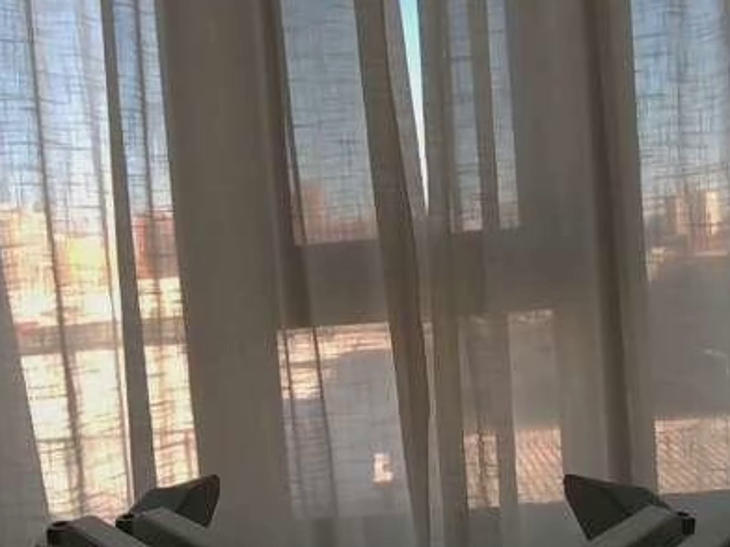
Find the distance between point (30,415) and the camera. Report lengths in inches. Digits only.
24.7

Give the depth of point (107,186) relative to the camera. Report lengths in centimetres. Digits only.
63.3

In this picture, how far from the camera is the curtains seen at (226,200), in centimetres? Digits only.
62.4

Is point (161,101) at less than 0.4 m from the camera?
Nope.

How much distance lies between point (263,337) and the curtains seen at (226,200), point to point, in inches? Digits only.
4.7

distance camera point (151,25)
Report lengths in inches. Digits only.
24.9

